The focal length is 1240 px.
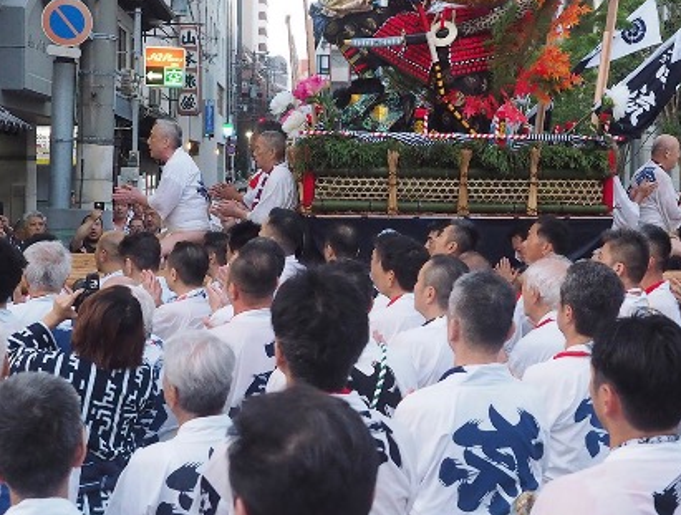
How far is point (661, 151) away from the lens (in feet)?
35.6

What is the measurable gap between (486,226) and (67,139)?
12.8 feet

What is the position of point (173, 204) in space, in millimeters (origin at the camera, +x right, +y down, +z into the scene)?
(-1393, -445, 10382)

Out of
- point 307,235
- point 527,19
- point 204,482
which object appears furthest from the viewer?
point 527,19

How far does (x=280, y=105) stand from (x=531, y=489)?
7873 millimetres

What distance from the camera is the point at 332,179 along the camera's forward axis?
10602mm

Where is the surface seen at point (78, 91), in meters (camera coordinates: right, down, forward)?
(-2.53, -1.60, 12.00)

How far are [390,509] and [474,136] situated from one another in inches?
289

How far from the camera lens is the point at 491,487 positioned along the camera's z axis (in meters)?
4.34

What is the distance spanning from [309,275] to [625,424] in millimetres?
1213

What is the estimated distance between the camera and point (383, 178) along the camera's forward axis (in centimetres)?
1071

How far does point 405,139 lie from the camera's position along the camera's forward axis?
35.0 ft

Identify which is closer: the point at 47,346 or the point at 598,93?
the point at 47,346

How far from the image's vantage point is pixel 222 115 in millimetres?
67910

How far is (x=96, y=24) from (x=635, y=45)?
6.40m

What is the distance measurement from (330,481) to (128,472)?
1.78 m

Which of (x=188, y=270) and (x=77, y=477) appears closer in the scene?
(x=77, y=477)

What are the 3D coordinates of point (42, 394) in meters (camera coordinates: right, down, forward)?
(-0.77, 0.35, 3.26)

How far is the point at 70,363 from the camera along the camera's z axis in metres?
4.79

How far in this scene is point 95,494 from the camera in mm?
4701

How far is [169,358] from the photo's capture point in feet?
13.7

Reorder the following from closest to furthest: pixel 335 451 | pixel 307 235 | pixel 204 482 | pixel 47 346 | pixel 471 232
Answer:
pixel 335 451 → pixel 204 482 → pixel 47 346 → pixel 471 232 → pixel 307 235
